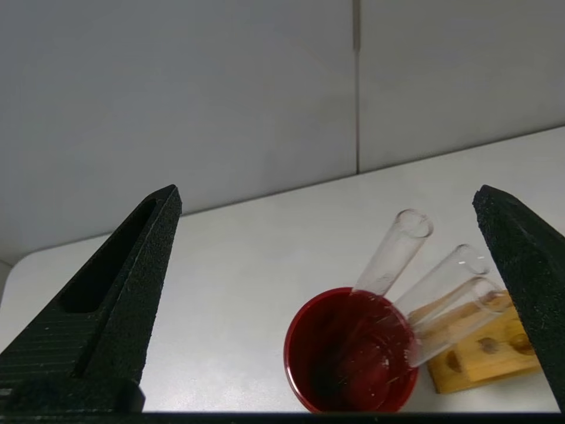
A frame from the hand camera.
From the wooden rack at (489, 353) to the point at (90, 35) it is 31 centimeters.
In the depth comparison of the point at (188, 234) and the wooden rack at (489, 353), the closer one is the wooden rack at (489, 353).
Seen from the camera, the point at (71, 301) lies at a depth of 8 centimeters.
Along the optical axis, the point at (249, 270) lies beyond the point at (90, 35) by 13 centimeters.
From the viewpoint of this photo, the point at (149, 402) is 32 centimeters away.
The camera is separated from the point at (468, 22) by 27 centimeters.
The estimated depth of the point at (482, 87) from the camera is 33 centimeters.
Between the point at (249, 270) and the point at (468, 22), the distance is 28 centimeters.
